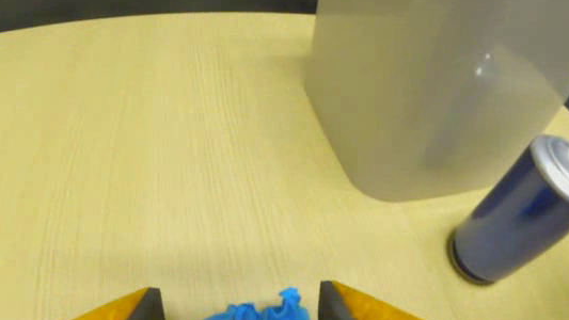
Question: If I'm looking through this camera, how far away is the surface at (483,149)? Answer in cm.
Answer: Around 23.5 cm.

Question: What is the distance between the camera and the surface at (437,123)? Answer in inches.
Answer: That's 7.9 in.

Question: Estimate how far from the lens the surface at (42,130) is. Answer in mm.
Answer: Its depth is about 264 mm.

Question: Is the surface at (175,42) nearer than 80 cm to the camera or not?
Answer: yep

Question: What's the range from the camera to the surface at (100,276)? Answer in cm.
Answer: Depth: 18.3 cm.

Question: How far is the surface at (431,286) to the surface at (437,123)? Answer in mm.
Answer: I'd say 130 mm.

